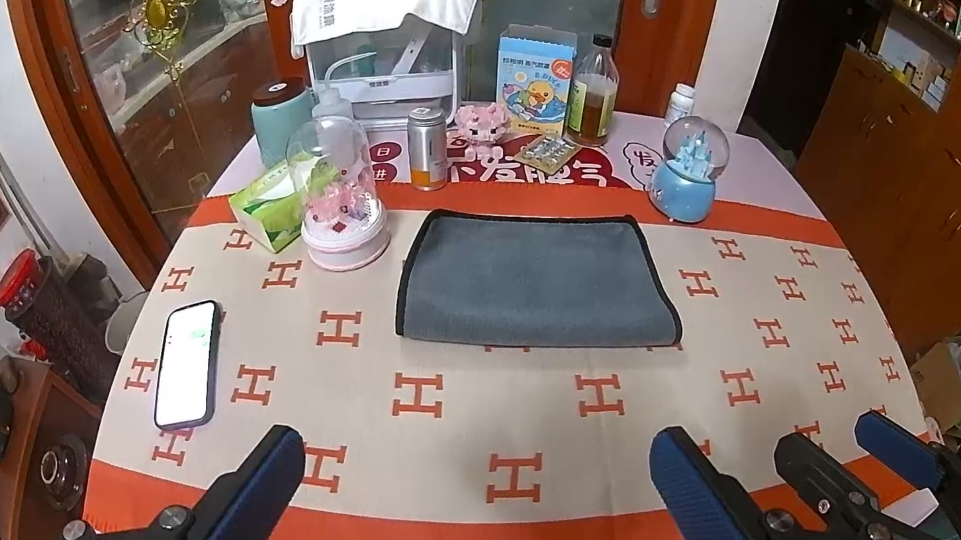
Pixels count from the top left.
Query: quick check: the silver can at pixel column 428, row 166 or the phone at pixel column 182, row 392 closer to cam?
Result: The phone.
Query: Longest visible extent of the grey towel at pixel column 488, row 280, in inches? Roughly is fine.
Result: 12 in.
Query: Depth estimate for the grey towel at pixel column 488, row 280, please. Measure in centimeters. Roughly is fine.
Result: 45 cm.
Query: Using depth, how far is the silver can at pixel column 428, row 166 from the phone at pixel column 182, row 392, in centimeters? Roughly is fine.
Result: 42 cm.
